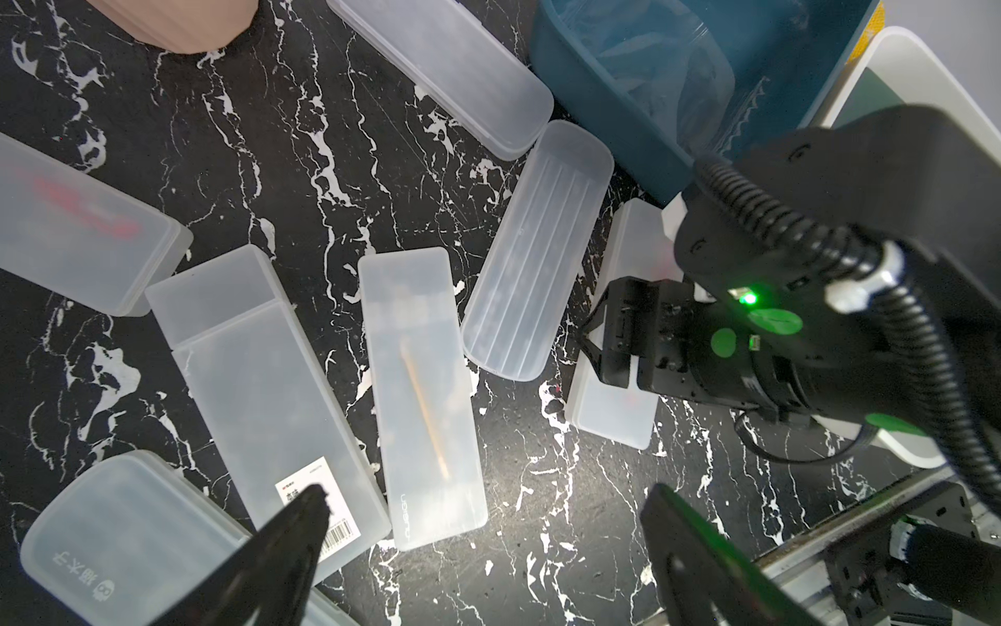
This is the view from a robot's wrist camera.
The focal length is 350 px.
Question: Before I do anything, I need to know how wide the labelled frosted case at (x=422, y=387) is. (Unit: centimetres)
Answer: Approximately 6.9 centimetres.

